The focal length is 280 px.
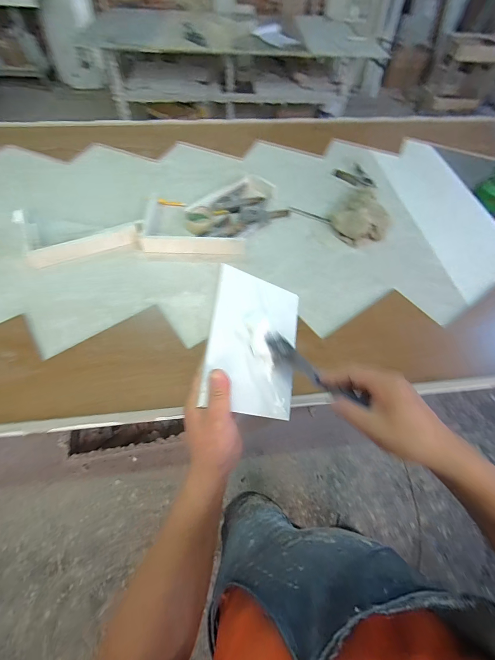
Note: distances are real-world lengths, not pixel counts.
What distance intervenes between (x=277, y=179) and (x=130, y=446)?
1311 millimetres

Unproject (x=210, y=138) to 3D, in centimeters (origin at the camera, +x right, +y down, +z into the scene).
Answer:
(-16.6, -85.6, 127.1)

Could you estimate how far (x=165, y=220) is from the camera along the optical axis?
0.894 meters

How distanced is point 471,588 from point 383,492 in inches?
17.56

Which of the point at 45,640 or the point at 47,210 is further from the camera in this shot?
the point at 45,640

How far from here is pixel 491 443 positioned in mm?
1492

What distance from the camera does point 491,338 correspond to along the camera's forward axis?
95.1 centimetres

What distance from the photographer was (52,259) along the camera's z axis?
0.768 m

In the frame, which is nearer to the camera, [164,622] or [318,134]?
[164,622]

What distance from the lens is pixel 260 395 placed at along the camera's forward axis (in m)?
0.371

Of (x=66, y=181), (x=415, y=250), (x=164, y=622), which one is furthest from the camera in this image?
(x=66, y=181)

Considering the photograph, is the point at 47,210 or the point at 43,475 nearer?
the point at 47,210

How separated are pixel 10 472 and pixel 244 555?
1.415 m

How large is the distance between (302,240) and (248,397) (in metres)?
0.684

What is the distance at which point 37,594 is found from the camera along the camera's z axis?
44.18 inches

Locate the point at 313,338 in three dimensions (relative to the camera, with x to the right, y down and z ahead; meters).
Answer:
(0.167, 0.022, 0.715)

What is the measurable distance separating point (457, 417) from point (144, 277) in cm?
181.6

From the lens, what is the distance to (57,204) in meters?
0.920

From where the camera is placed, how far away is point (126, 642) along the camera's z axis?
28.7 cm

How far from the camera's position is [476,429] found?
1.569 m

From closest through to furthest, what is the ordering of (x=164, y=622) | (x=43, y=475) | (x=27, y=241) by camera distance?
(x=164, y=622) → (x=27, y=241) → (x=43, y=475)

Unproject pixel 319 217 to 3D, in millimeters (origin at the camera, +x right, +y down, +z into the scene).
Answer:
(245, -382, 962)

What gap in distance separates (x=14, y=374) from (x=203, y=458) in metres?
0.595
